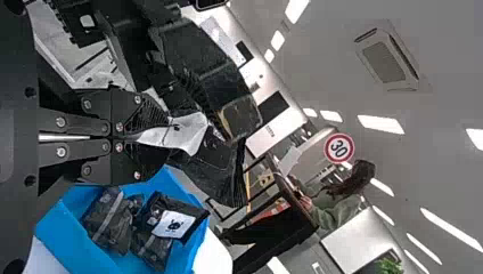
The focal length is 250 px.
[request] The black package at column 170, row 218: how wide?
[reply] Just about 7.2 centimetres.
